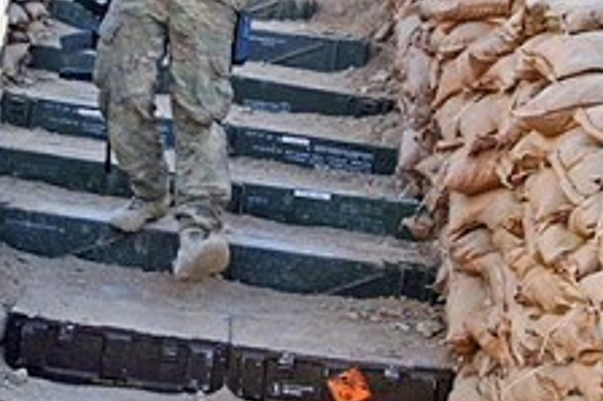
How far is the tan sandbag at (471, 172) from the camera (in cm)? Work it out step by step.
Edge pixels: (443, 180), (500, 180)
True span ~ 13.3 cm
Span in pixels = 500 - 443 = 57 px
Focal length ~ 1550 px
Depth = focal length * true span / span in pixels = 1550 * 13.3 / 57 = 361.7 cm
